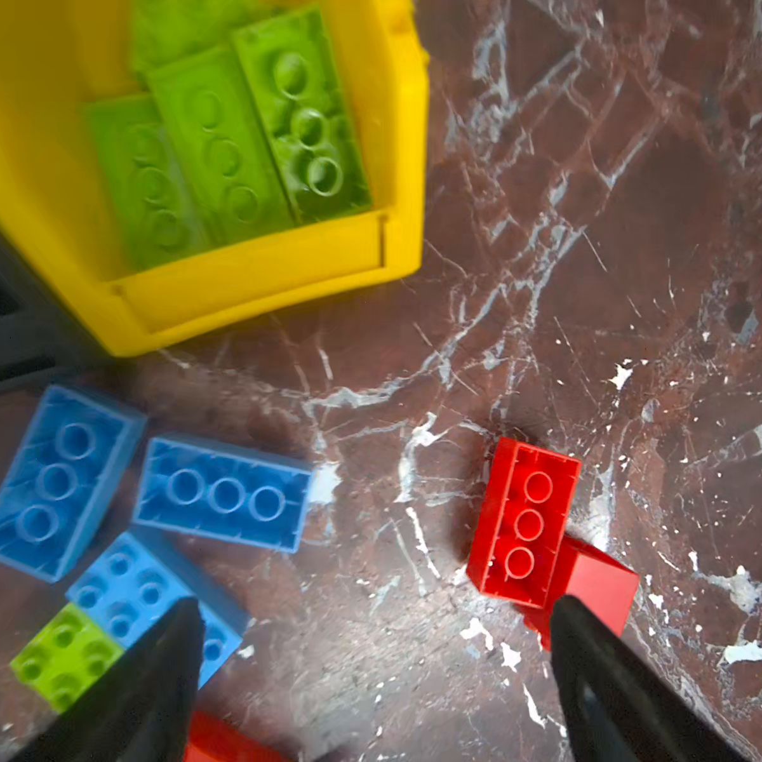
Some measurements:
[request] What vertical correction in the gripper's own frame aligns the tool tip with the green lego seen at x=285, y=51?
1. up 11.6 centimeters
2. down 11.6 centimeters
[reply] 1
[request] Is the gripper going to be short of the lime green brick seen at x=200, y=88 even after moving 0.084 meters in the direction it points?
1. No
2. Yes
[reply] 2
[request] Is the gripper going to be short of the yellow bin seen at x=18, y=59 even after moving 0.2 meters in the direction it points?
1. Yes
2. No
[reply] 2
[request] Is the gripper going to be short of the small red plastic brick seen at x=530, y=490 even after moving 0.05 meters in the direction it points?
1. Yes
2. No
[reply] 1
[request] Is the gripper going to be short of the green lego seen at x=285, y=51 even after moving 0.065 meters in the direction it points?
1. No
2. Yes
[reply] 2
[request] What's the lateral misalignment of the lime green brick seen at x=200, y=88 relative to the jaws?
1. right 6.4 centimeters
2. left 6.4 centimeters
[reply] 2
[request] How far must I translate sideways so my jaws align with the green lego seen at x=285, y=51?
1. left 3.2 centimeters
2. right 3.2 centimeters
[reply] 1
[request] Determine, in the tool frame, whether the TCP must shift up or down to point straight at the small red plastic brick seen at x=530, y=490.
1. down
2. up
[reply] 1
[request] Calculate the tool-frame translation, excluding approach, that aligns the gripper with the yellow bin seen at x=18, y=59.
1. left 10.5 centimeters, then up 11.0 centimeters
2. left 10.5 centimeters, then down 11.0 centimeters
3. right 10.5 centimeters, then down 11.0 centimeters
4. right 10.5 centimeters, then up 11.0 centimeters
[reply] 1
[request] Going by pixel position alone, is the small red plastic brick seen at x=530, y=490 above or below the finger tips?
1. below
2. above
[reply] 2
